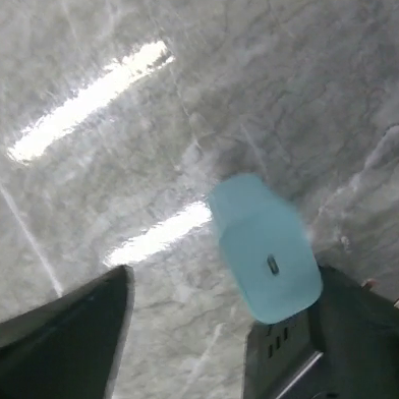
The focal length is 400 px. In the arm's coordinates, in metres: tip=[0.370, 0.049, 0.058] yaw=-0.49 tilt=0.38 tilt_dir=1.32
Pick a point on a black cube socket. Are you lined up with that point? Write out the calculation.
Black cube socket: at (303, 392)
Spot straight below the gripper: (237, 219)
Offset right in the picture ≈ 0.031 m
Offset up in the picture ≈ -0.046 m
Picture right, in the arm's axes = (cos(yaw), sin(yaw)) = (cos(-0.49), sin(-0.49)) = (0.882, -0.471)
Picture up, in the arm's axes = (-sin(yaw), cos(yaw)) = (0.471, 0.882)
Move = offset right · picture right + offset up · picture up = 0.031 · (0.882, -0.471) + (-0.046) · (0.471, 0.882) = (0.006, -0.055) m
Target = tip + move = (0.370, 0.049) + (0.006, -0.055) = (0.376, -0.006) m
Distance to move = √(0.006² + (-0.055)²) = 0.055 m
Lined up (within 0.02 m)? 0.055 ≥ 0.02, so no
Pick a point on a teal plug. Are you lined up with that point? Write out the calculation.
Teal plug: at (264, 248)
Spot straight below the gripper: (237, 219)
Offset right in the picture ≈ 0.015 m
Offset up in the picture ≈ 0.024 m, ignoring height (the point only appears below the landing spot because of the viewpoint)
Picture right, in the arm's axes = (cos(yaw), sin(yaw)) = (cos(-0.49), sin(-0.49)) = (0.882, -0.471)
Picture up, in the arm's axes = (-sin(yaw), cos(yaw)) = (0.471, 0.882)
Move = offset right · picture right + offset up · picture up = 0.015 · (0.882, -0.471) + 0.024 · (0.471, 0.882) = (0.025, 0.014) m
Target = tip + move = (0.370, 0.049) + (0.025, 0.014) = (0.395, 0.063) m
Distance to move = √(0.025² + 0.014²) = 0.029 m
Lined up (within 0.02 m)? 0.029 ≥ 0.02, so no
